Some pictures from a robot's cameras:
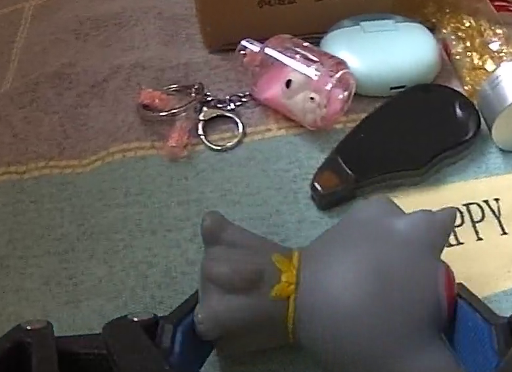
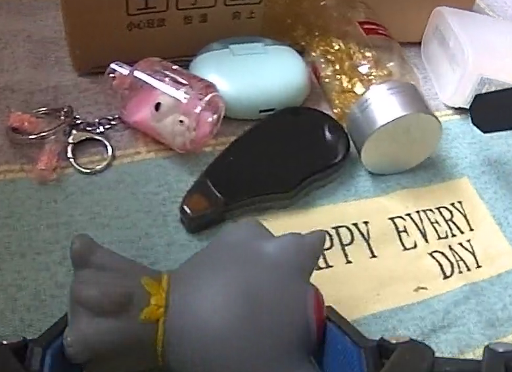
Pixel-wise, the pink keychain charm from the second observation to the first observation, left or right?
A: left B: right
B: right
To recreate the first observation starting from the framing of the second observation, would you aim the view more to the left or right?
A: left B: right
A: left
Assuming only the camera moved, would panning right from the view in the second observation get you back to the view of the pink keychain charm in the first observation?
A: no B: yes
A: no
